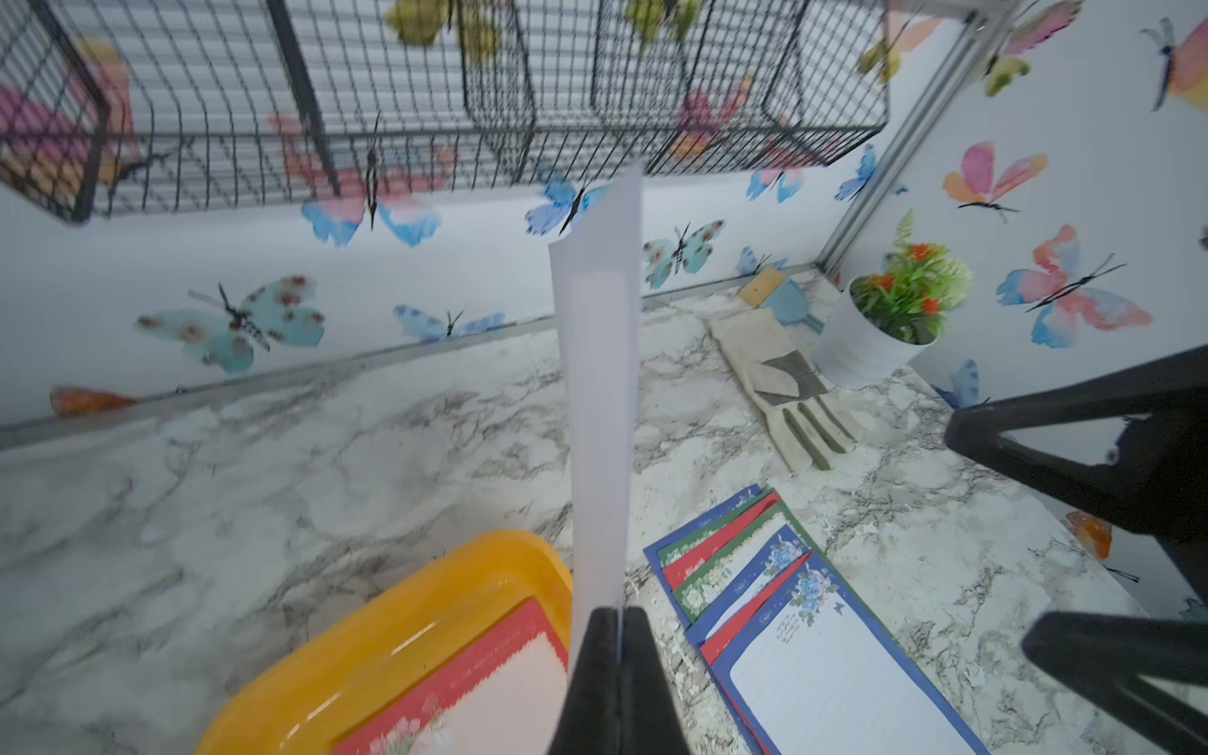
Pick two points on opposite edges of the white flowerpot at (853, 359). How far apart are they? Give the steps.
Real size ≈ 10.2 cm
Edges: (835, 383), (878, 328)
Size in the image = √((878 − 835)² + (383 − 328)²) = 70 px
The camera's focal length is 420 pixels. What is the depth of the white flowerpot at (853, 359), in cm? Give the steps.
Distance = focal length × real size ÷ size in the image = 420 × 10.2 ÷ 70 = 61.2 cm
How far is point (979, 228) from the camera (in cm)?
63.1
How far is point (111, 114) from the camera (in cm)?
26.2
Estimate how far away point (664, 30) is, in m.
0.385
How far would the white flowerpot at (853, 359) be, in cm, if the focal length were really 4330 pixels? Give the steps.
Distance = focal length × real size ÷ size in the image = 4330 × 10.2 ÷ 70 = 630.9 cm
